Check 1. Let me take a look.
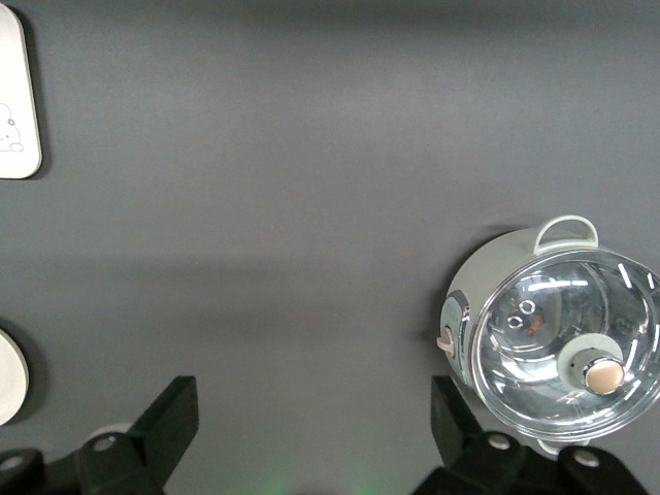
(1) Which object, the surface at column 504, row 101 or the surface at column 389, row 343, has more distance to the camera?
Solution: The surface at column 389, row 343
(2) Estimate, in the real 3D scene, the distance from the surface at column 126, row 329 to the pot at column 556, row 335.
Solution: 62.0 centimeters
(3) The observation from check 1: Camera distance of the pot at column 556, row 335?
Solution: 52.7 centimeters
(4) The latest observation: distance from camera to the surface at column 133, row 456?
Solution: 10.7 centimeters
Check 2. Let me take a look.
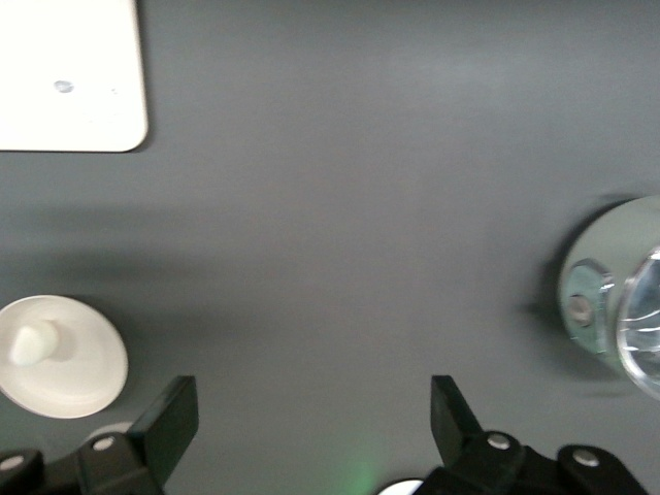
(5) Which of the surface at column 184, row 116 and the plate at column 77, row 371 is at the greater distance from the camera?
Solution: The plate at column 77, row 371
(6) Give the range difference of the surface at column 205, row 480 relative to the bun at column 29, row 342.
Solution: 12.9 centimeters
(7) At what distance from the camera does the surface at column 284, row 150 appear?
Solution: 53.3 centimeters
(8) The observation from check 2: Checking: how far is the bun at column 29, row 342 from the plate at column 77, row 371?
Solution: 9.2 centimeters
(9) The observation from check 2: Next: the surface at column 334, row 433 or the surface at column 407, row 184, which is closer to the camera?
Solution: The surface at column 407, row 184
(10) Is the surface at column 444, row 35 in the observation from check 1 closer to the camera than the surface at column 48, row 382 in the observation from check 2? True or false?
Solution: True
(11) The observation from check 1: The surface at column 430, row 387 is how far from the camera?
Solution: 62.5 centimeters
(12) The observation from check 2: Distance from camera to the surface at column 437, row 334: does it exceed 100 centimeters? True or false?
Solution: False
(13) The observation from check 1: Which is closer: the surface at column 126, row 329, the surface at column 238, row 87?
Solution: The surface at column 238, row 87
